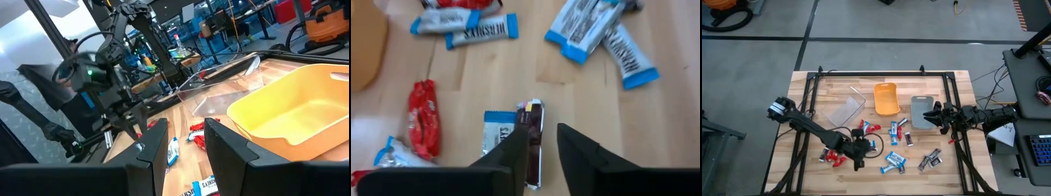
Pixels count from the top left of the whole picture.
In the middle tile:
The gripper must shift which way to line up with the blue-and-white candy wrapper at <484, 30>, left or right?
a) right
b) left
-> b) left
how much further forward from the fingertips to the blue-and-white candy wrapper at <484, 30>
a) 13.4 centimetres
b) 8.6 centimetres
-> a) 13.4 centimetres
